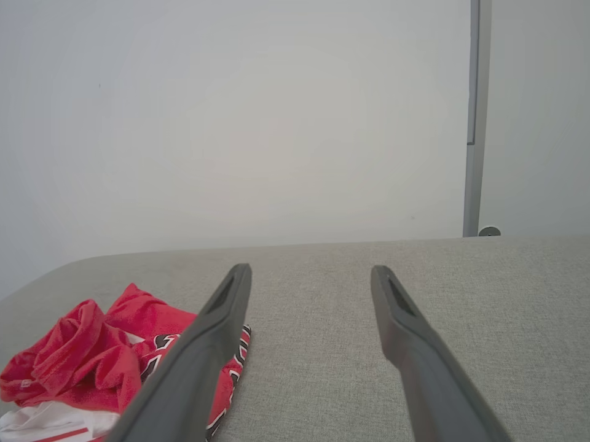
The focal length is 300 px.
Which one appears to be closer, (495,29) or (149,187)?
(495,29)

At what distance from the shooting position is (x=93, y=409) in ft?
0.748

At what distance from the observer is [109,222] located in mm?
669

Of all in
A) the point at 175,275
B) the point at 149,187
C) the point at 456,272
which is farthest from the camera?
the point at 149,187

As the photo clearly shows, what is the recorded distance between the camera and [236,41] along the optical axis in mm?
503

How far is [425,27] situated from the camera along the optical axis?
0.461 meters

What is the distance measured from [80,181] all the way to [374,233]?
2.022 ft

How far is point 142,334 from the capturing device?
0.310m

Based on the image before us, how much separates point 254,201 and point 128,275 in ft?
0.827

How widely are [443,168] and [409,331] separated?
552 mm

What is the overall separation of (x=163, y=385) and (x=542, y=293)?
336 mm

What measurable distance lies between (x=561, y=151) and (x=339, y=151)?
39.5 cm

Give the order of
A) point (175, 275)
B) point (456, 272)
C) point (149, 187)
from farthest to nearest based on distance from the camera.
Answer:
point (149, 187) → point (175, 275) → point (456, 272)

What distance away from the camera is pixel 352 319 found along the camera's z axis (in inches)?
11.57

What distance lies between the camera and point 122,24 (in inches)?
20.08

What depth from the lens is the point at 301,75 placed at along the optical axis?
51.5 centimetres

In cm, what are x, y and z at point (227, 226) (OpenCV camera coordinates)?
(-14.0, 1.2, 63.5)

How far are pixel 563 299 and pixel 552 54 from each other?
426mm

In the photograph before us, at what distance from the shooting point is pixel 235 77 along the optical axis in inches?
20.59

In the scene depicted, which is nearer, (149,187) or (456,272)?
(456,272)

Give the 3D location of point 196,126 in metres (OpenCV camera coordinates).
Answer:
(-0.181, -0.173, 0.562)

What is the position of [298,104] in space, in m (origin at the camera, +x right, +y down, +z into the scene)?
(0.006, -0.206, 0.531)

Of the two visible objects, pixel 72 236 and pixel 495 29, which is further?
pixel 72 236
